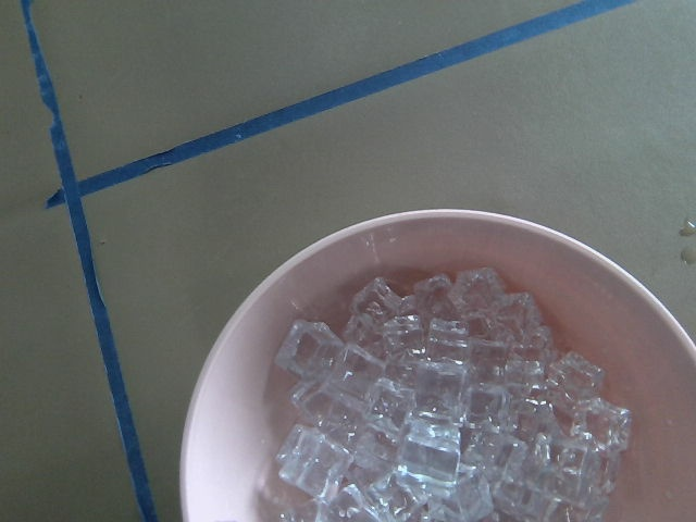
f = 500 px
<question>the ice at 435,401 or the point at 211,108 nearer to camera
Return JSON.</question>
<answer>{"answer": "ice at 435,401"}</answer>
